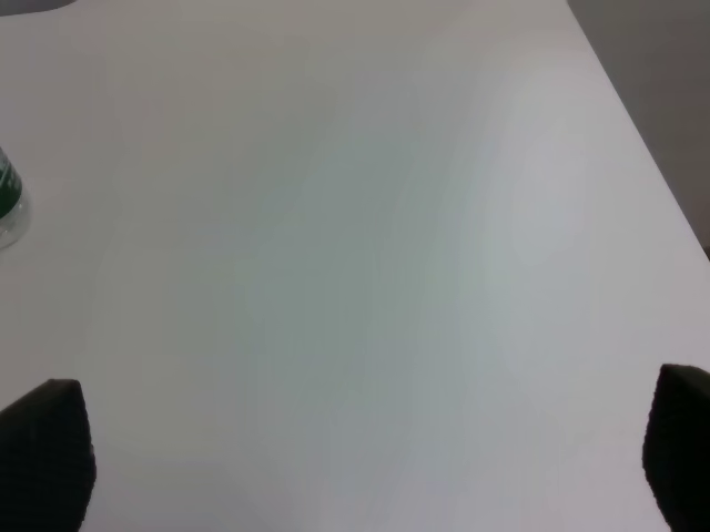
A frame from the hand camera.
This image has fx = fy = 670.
<question>Estimate the distance between the camera and the spot at pixel (597,436). Tell me briefly.</question>
<answer>Depth: 333 mm.</answer>
<question>Of the two, the spot at pixel (655,52) and the spot at pixel (406,287), which one is farther back? Tell me briefly.</question>
<answer>That would be the spot at pixel (655,52).</answer>
<question>The spot at pixel (705,69) is how far from the camera? Tell me briefly.</question>
<answer>830 mm or so.</answer>
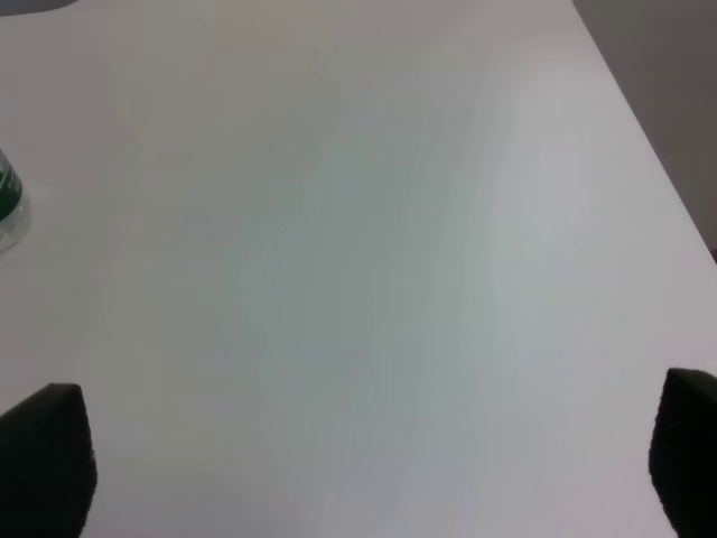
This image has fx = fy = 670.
<question>Estimate the distance between the camera and the spot at pixel (312,34). Tell me briefly.</question>
<answer>Depth: 545 mm.</answer>
<question>Of the two, the spot at pixel (137,200) and the spot at pixel (158,341), which one is farther back? Tell me briefly.</question>
<answer>That would be the spot at pixel (137,200).</answer>
<question>The spot at pixel (96,275) is how far from the camera? Tell me briefly.</question>
<answer>396 mm or so.</answer>
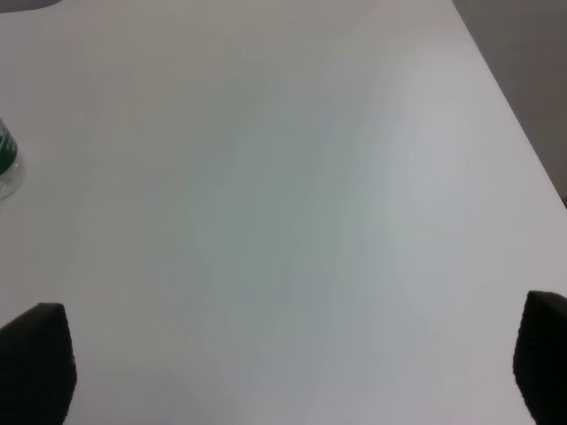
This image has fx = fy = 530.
<question>Estimate the distance between the camera and the spot at pixel (476,357). Tell me briefly.</question>
<answer>Depth: 330 mm.</answer>
<question>Of the two, the spot at pixel (28,130) and the spot at pixel (284,375), which one is farther back? Tell me briefly.</question>
<answer>That would be the spot at pixel (28,130).</answer>
<question>The spot at pixel (367,275) is how far from the camera? Tell me briefly.</question>
<answer>365 mm or so.</answer>
